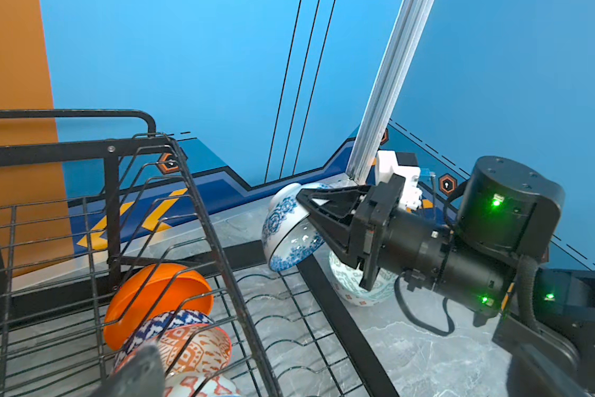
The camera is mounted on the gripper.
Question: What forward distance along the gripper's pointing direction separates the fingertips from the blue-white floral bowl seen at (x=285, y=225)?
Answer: 0.241 meters

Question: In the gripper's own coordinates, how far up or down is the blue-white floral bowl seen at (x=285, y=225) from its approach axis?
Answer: Down by 0.131 meters

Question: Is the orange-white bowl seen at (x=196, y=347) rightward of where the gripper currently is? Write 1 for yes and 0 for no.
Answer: 0

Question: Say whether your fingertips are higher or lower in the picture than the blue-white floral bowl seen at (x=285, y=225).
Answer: Lower

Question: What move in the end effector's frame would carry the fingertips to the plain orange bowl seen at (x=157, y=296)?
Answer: Left by 0.196 meters / down by 0.211 meters / forward by 0.230 meters

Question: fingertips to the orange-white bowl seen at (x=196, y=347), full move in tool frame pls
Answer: Left by 0.136 meters / down by 0.217 meters / forward by 0.175 meters

